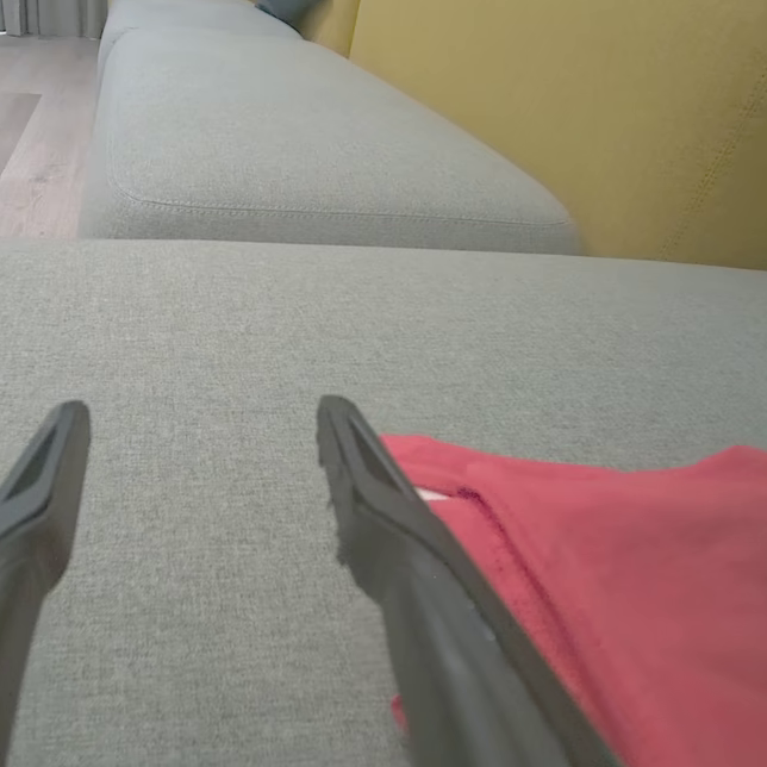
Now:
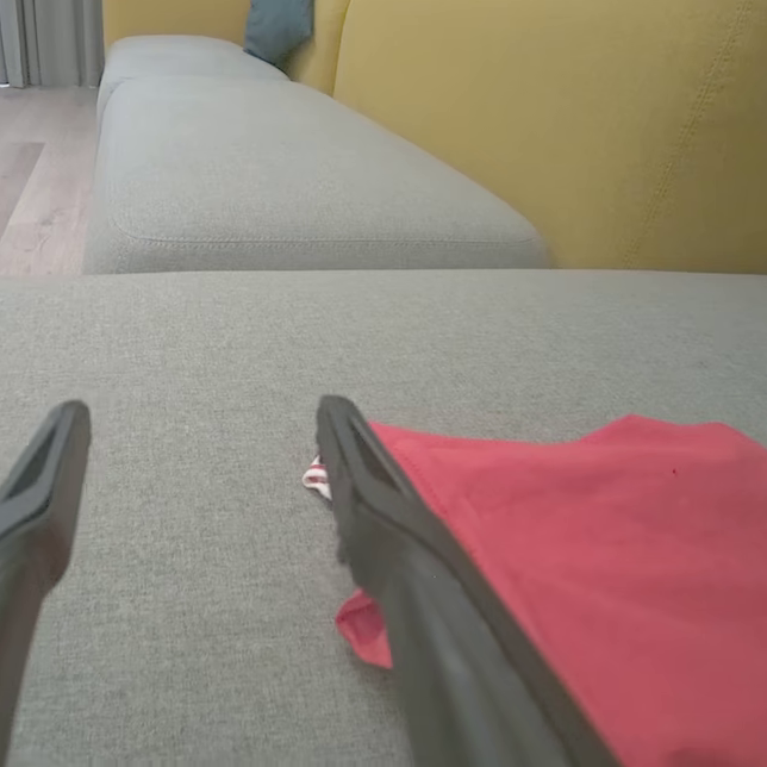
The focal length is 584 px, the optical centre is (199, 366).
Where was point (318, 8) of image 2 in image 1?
out of view
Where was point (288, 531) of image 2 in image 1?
[325, 574]
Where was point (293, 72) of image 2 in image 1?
[307, 30]
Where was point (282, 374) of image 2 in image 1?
[311, 369]
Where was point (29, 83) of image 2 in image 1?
[26, 32]
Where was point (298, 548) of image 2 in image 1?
[337, 597]
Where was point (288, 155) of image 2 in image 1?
[306, 117]
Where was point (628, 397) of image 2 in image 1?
[706, 413]
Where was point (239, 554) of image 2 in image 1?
[265, 603]
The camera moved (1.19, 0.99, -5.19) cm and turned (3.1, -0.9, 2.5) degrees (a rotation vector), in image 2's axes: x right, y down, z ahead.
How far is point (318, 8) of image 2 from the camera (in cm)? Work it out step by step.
In image 1: out of view, so can't triangulate
Depth by eye ≈ 160.8 cm
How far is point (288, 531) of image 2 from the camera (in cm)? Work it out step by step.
In image 1: (325, 574)
Lens distortion: small
With the camera's turn undone = (325, 574) rotated by (-3.1, 0.9, -2.5) degrees = (347, 605)
Parallax in y = 605 − 531 = 74 px
Pixels from centre = 605 − 366 = 239 px
Depth = (focal length × move down − pixels from centre × move ahead) ÷ parallax = (584 × 0.99 − 239 × (-5.19)) ÷ 74 = (578.16 − (-1240.41)) ÷ 74 = 1818.57 ÷ 74 = 24.6 cm
